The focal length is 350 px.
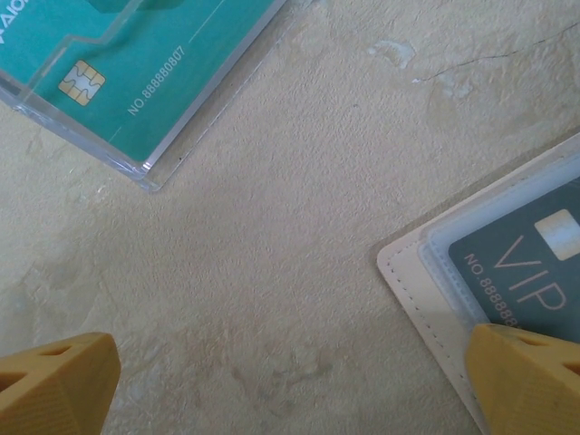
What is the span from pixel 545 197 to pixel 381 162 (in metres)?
0.045

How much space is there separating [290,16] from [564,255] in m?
0.116

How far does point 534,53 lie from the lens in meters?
0.108

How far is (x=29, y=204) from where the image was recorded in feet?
0.461

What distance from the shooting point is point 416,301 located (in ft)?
0.334

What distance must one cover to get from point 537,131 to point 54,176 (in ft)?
0.562

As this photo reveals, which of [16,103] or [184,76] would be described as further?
[184,76]

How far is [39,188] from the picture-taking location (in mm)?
141

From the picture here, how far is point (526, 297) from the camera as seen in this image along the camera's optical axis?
3.62 inches

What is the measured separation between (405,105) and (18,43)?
11.3 cm

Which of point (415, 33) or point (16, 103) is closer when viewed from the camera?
point (16, 103)

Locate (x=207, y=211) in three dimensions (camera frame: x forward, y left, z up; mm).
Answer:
(122, 27, 1)

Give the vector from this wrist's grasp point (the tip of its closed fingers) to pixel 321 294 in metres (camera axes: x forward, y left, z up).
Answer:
(0.015, -0.010, 0.010)

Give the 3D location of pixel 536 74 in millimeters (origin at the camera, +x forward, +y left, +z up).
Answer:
(106, -76, 43)

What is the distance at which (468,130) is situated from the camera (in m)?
0.108

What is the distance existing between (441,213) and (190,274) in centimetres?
8.3

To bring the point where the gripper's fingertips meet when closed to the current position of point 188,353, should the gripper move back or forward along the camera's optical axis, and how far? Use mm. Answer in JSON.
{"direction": "forward", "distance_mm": 21}

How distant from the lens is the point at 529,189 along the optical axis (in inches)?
3.84

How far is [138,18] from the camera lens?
0.102 meters

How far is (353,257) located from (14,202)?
0.449ft

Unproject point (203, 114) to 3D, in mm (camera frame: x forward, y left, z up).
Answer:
(128, 30, 36)

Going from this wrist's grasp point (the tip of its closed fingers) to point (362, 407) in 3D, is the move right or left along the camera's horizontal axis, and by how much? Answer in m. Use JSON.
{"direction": "right", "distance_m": 0.021}

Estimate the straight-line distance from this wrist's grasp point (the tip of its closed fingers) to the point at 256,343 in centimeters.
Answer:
2.0

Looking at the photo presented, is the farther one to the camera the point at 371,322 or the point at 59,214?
the point at 59,214

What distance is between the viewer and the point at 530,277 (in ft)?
0.303
